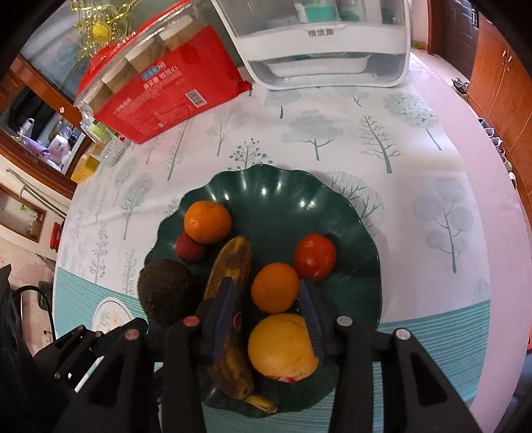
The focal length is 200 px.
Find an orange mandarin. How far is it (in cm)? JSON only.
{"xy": [275, 291], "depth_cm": 13.9}
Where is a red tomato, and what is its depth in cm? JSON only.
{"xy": [314, 256], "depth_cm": 14.9}
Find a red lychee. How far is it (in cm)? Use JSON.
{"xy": [190, 248], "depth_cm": 18.9}
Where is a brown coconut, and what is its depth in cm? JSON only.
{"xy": [163, 290], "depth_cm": 15.5}
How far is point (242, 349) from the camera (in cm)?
14.4
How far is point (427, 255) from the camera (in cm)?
14.3
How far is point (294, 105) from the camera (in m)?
0.26
